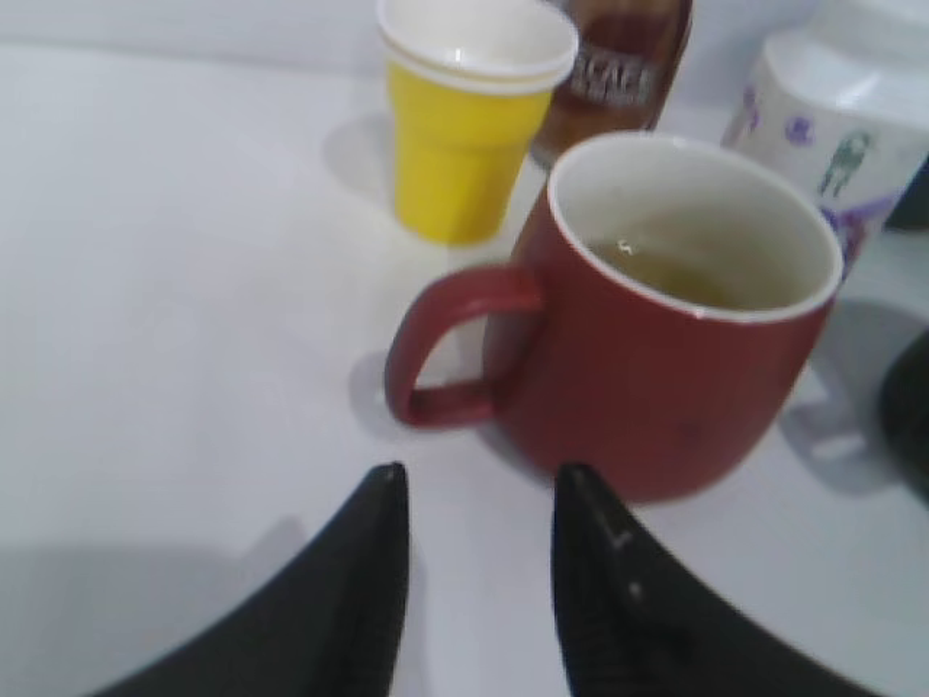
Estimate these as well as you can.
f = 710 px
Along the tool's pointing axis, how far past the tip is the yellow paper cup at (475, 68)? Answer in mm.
~143 millimetres
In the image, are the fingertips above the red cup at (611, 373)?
no
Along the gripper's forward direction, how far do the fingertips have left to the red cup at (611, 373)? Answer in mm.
~56 millimetres
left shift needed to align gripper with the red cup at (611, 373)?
no
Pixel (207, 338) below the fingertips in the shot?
no
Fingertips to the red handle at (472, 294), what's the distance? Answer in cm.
~7.4 centimetres
